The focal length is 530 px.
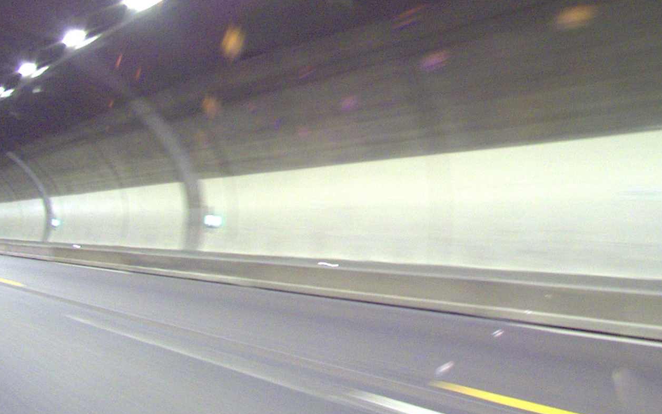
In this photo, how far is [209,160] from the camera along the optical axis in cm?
2168

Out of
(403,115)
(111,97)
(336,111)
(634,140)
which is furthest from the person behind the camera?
(111,97)

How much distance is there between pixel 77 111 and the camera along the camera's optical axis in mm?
25372

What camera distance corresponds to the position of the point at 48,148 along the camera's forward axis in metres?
31.5

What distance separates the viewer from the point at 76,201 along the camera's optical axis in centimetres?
3350

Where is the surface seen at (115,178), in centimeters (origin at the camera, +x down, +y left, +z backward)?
(-145, 1137, -2847)

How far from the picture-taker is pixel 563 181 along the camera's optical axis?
38.9 feet

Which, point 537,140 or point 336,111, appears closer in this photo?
point 537,140

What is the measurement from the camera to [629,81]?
10366 millimetres

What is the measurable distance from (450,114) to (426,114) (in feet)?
2.27

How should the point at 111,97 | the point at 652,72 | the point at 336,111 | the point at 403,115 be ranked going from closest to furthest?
the point at 652,72 → the point at 403,115 → the point at 336,111 → the point at 111,97

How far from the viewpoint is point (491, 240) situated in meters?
13.0

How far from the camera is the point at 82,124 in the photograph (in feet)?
86.0

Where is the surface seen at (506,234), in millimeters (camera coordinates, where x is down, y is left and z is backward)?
(648, -4357, -12776)

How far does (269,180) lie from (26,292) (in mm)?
9736

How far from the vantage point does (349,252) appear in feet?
53.4

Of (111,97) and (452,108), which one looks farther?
(111,97)

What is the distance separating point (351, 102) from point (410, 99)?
2017 millimetres

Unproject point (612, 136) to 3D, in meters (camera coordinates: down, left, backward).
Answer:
(-1.47, -6.04, -10.95)

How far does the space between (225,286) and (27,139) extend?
2678cm

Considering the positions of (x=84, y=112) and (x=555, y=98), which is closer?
(x=555, y=98)

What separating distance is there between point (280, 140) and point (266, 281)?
8.14 m

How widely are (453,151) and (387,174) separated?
2355mm
